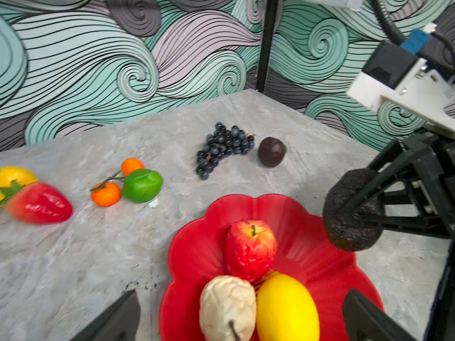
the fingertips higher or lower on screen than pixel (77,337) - Higher.
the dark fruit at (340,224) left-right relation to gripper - Right.
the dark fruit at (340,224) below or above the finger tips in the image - Above.
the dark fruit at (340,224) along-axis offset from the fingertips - 0.108 m.
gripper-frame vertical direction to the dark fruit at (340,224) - Down.
